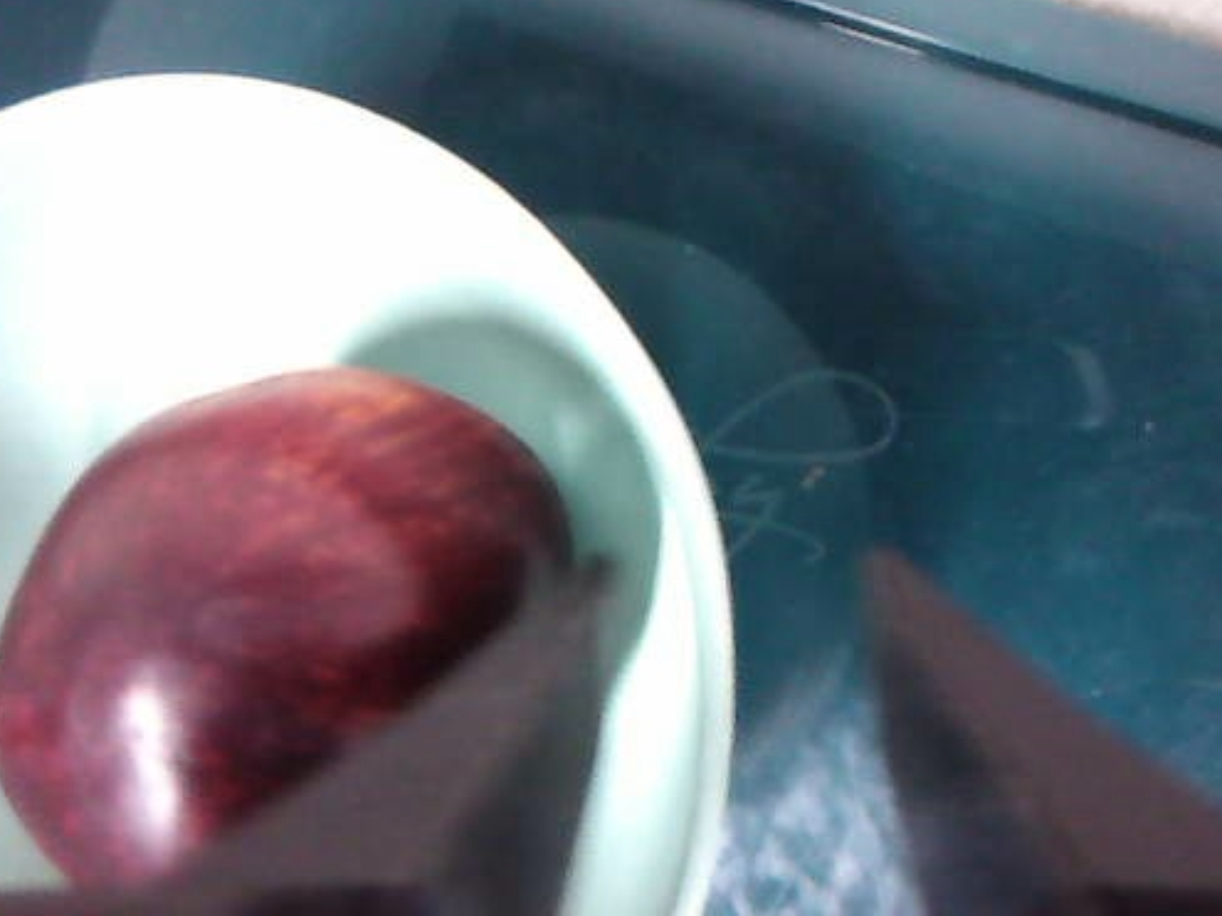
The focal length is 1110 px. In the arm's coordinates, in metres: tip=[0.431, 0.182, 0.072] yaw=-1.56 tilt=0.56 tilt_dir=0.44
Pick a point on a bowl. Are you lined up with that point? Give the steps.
Bowl: pixel (154, 243)
Going straight down, the gripper lands at: (744, 587)
Error right in the image ≈ -0.067 m
Error up in the image ≈ 0.038 m
Image right, in the arm's axes = (cos(yaw), sin(yaw)) = (cos(-1.56), sin(-1.56)) = (0.011, -1.000)
Image up, in the arm's axes = (-sin(yaw), cos(yaw)) = (1.000, 0.011)
Move = error right * image right + error up * image up = -0.067 * (0.011, -1.000) + 0.038 * (1.000, 0.011) = (0.037, 0.067) m
New position = tip + move = (0.431, 0.182) + (0.037, 0.067) = (0.468, 0.249) m
Distance to move = sqrt(0.037^2 + 0.067^2) = 0.077 m
Lined up (within 0.02 m)? 0.077 >= 0.02, so no
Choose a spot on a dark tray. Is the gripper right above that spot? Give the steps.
Dark tray: pixel (1107, 317)
Going straight down, the gripper lands at: (744, 587)
Error right in the image ≈ 0.041 m
Error up in the image ≈ 0.034 m
Image right, in the arm's axes = (cos(yaw), sin(yaw)) = (cos(-1.56), sin(-1.56)) = (0.011, -1.000)
Image up, in the arm's axes = (-sin(yaw), cos(yaw)) = (1.000, 0.011)
Move = error right * image right + error up * image up = 0.041 * (0.011, -1.000) + 0.034 * (1.000, 0.011) = (0.034, -0.041) m
New position = tip + move = (0.431, 0.182) + (0.034, -0.041) = (0.465, 0.141) m
Distance to move = sqrt(0.034^2 + (-0.041)^2) = 0.053 m
Lined up (within 0.02 m)? 0.053 >= 0.02, so no
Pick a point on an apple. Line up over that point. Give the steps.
Apple: pixel (285, 551)
Going straight down, the gripper lands at: (744, 587)
Error right in the image ≈ -0.039 m
Error up in the image ≈ 0.004 m
Image right, in the arm's axes = (cos(yaw), sin(yaw)) = (cos(-1.56), sin(-1.56)) = (0.011, -1.000)
Image up, in the arm's axes = (-sin(yaw), cos(yaw)) = (1.000, 0.011)
Move = error right * image right + error up * image up = -0.039 * (0.011, -1.000) + 0.004 * (1.000, 0.011) = (0.004, 0.039) m
New position = tip + move = (0.431, 0.182) + (0.004, 0.039) = (0.435, 0.221) m
Distance to move = sqrt(0.004^2 + 0.039^2) = 0.039 m
Already lined up (within 0.02 m)? 0.039 >= 0.02, so no
